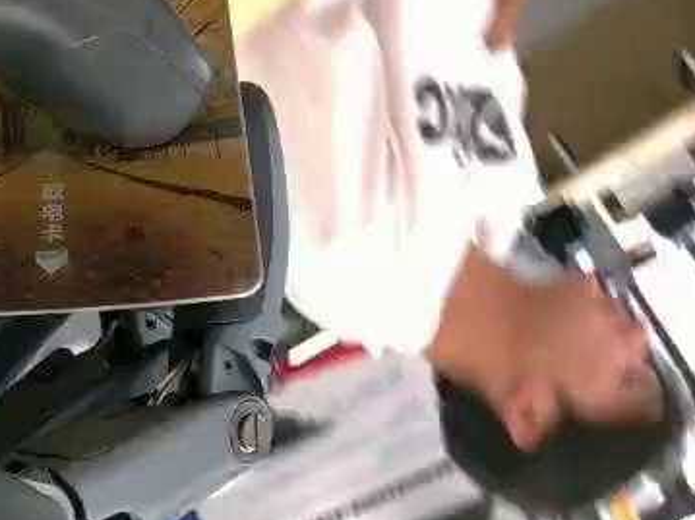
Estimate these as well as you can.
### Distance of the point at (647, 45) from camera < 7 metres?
yes

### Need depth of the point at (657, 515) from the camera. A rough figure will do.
about 2.1 metres

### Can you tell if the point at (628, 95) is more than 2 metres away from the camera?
yes

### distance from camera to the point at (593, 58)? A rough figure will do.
about 2.9 metres

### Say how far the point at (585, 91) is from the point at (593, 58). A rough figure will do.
about 0.1 metres

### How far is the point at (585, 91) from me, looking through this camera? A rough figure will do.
about 2.9 metres

